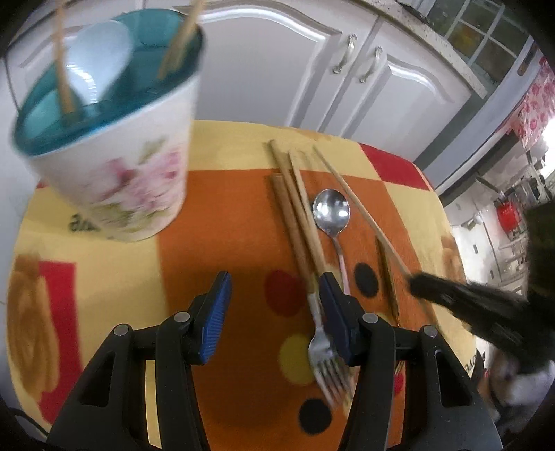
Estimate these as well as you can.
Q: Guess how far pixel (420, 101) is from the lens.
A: From where the picture was taken, pixel (420, 101) is about 42.8 centimetres away.
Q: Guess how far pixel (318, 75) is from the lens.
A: From where the picture was taken, pixel (318, 75) is about 37.8 centimetres away.
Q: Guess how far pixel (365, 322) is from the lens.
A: From where the picture was taken, pixel (365, 322) is about 7.4 centimetres away.
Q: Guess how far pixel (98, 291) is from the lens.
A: From where the picture was taken, pixel (98, 291) is about 11.6 centimetres away.
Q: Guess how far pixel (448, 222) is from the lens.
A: From where the picture was taken, pixel (448, 222) is about 26.8 centimetres away.
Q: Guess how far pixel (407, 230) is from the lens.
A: From where the picture was taken, pixel (407, 230) is about 22.5 centimetres away.
